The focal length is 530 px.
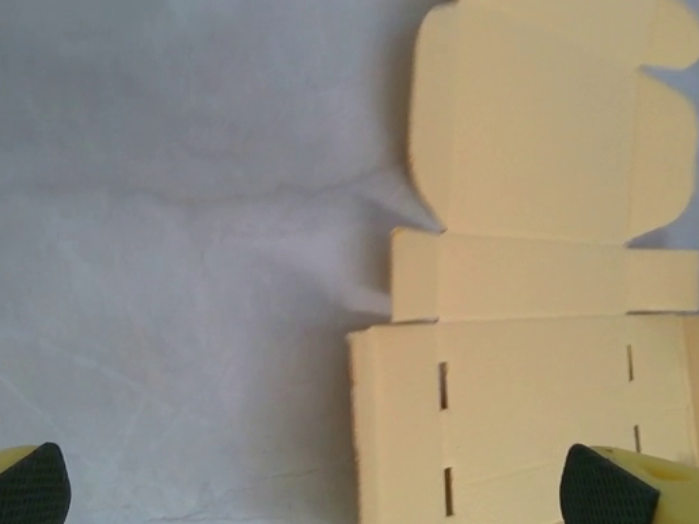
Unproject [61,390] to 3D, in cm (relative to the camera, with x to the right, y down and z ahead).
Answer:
(-8.6, 3.8, 15.2)

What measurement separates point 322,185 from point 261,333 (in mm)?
61

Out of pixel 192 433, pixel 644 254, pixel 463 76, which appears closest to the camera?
pixel 192 433

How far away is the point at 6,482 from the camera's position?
72 millimetres

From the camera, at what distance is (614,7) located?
0.316 metres

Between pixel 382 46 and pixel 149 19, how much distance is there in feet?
0.310

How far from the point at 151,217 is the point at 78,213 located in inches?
0.87

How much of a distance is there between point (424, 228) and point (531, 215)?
2.82 inches

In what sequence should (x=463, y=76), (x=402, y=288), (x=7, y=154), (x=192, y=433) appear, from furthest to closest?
(x=463, y=76), (x=402, y=288), (x=192, y=433), (x=7, y=154)

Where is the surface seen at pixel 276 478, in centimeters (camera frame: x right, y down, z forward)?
(-2.7, 7.9, 19.2)

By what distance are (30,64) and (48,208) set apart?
0.042 meters

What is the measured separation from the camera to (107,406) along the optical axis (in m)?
0.160

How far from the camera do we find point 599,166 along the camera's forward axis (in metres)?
0.306

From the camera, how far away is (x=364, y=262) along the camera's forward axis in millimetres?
216

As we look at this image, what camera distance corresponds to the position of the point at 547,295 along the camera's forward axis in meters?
0.280

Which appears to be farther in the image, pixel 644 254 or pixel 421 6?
pixel 644 254

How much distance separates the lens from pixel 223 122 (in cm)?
18.2

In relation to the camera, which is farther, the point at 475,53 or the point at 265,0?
the point at 475,53

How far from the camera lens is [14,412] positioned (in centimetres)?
14.5

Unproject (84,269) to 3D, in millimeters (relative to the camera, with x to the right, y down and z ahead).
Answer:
(-81, 2, 157)

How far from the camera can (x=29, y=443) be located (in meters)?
0.147

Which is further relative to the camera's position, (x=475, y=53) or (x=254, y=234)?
(x=475, y=53)
